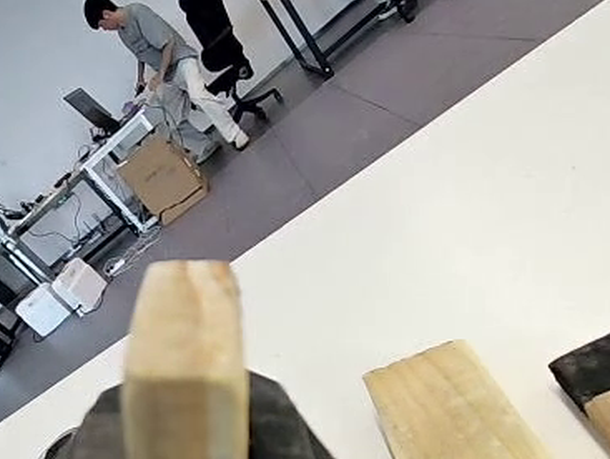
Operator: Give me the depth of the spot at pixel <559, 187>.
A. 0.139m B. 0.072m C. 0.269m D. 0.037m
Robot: C
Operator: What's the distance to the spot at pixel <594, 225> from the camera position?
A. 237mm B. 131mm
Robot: A
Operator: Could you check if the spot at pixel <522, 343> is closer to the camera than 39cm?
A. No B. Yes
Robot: B
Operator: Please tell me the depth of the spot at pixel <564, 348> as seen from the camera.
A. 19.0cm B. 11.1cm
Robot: A
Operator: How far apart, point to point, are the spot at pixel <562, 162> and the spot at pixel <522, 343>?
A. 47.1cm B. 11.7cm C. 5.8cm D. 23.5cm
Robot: B
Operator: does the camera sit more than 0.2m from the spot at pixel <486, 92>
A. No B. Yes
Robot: B
